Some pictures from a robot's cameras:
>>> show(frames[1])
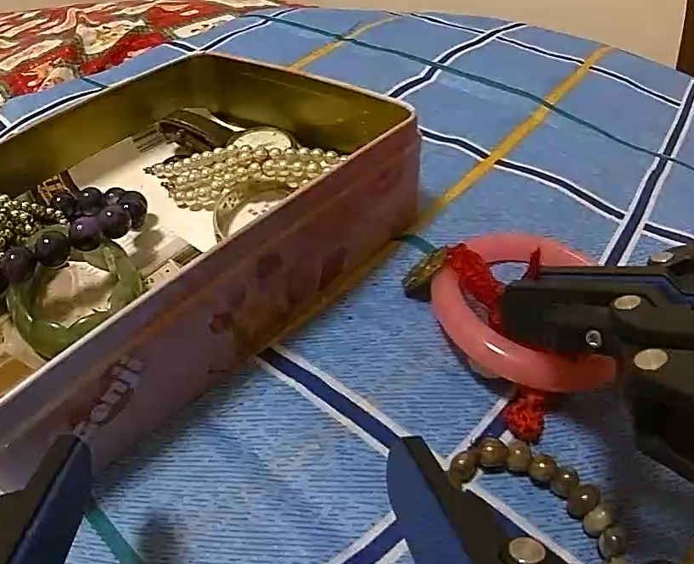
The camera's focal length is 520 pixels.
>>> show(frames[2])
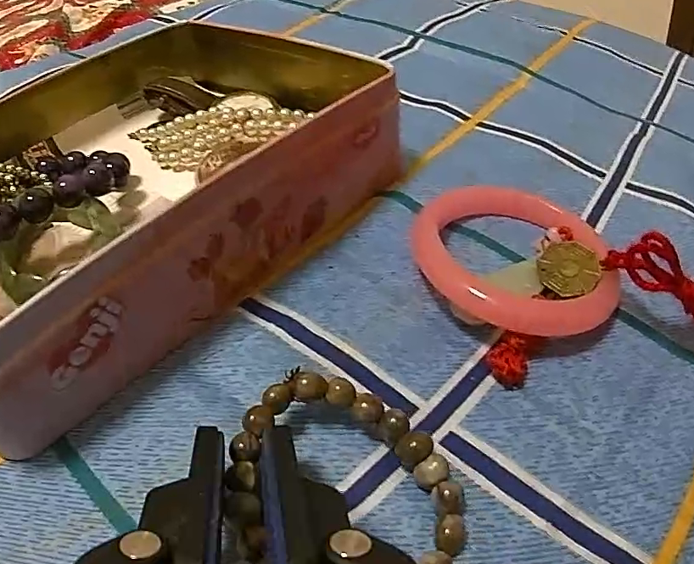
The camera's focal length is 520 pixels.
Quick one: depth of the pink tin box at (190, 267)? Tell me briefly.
Estimated at 149 millimeters.
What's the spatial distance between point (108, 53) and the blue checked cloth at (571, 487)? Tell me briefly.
Estimated: 278 millimeters.
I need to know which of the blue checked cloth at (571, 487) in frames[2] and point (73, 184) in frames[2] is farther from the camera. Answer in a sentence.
Point (73, 184) in frames[2] is deeper.
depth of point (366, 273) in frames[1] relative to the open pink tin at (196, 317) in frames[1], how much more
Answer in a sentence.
That's about 59 millimeters.
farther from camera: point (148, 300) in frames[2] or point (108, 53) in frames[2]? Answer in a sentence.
I'd go with point (108, 53) in frames[2].
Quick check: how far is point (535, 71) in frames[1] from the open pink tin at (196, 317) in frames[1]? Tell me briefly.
Somewhere around 294 millimeters.
